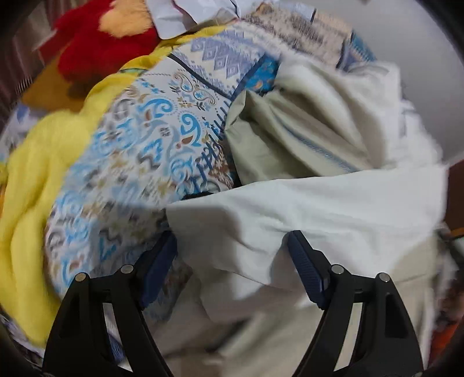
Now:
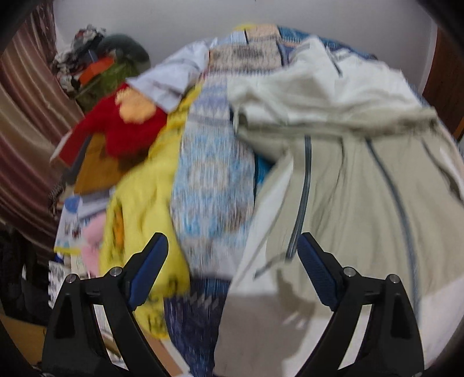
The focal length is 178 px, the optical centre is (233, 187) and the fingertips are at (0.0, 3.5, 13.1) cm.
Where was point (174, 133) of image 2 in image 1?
[137, 71]
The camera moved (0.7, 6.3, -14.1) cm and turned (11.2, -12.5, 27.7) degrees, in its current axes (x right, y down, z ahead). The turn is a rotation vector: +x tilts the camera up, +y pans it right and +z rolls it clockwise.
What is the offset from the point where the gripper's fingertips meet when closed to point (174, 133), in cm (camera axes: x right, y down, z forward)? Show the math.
In image 1: (137, 71)
Lens distortion: too large to triangulate
Depth ~ 31.0 cm
Right of the camera ~ -11.1 cm
Down from the camera ~ -10.1 cm
Offset = (right, down, depth) - fingertips = (-11.1, -10.1, 31.0) - (0.0, 3.5, 13.1) = (-11.1, -13.6, 17.9) cm
Would closing now pinch that exact spot? no
